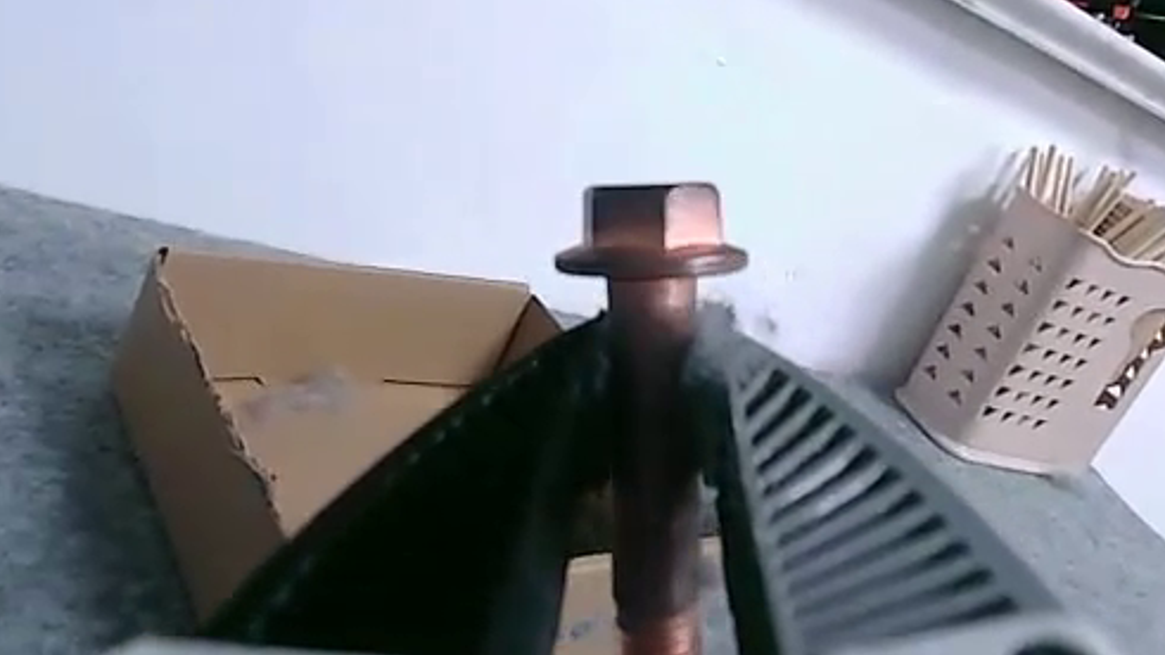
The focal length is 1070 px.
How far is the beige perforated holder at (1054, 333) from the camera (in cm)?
67.1
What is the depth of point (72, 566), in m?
0.279
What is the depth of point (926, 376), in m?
0.693
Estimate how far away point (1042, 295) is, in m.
0.644
